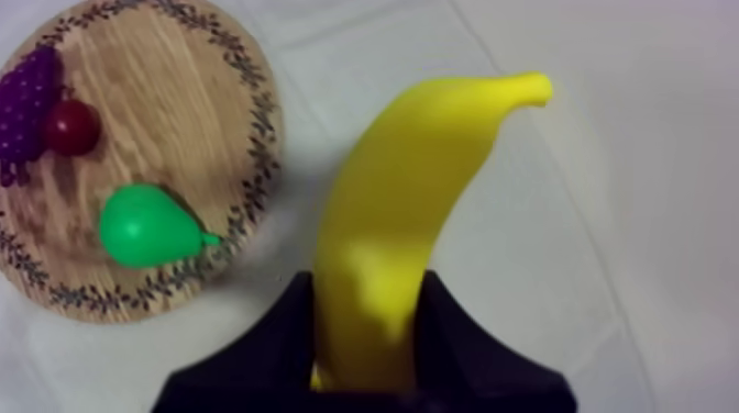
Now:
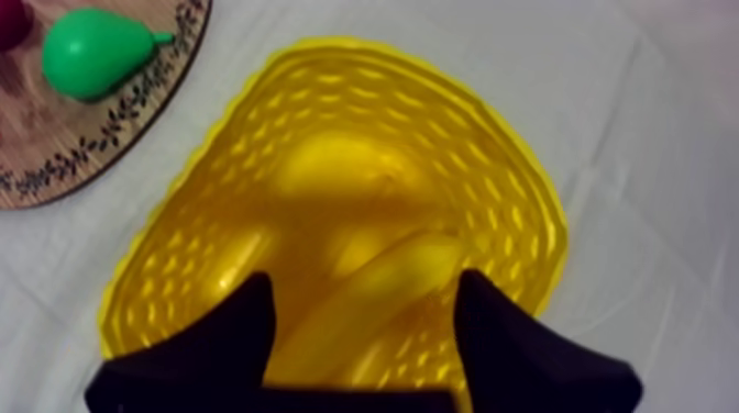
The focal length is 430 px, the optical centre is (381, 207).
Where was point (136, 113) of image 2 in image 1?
[170, 293]
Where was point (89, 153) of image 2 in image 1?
[121, 303]
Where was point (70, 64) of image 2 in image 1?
[124, 246]
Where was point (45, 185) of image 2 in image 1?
[76, 305]
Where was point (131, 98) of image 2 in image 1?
[169, 275]
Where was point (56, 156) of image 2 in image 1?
[91, 287]
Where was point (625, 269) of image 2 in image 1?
out of view
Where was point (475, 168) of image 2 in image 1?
out of view
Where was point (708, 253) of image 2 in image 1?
out of view
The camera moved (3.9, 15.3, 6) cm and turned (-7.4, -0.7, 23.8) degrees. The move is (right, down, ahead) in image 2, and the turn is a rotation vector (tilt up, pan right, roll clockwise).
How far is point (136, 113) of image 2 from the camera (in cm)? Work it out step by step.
Match in image 1: (170, 293)
Lens distortion: too large to triangulate
Depth by eye ≈ 25.2 cm
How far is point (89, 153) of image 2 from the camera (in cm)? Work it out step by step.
Match in image 1: (121, 303)
Lens distortion: too large to triangulate
Depth by eye ≈ 24.3 cm
